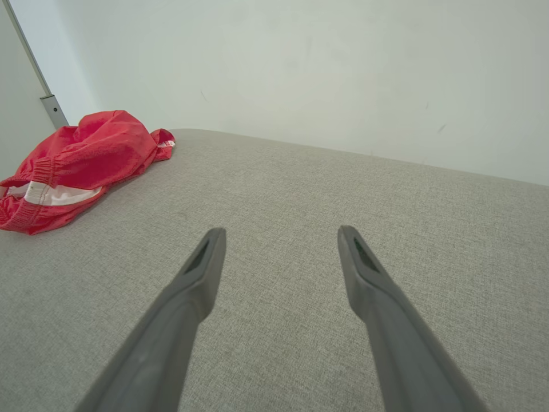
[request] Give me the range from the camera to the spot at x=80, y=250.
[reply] roughly 289 mm
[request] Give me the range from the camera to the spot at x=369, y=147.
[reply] roughly 596 mm
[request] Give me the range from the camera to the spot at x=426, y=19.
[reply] roughly 445 mm
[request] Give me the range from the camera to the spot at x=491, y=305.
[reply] roughly 176 mm
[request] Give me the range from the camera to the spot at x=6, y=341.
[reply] roughly 221 mm
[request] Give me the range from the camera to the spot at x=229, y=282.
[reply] roughly 224 mm
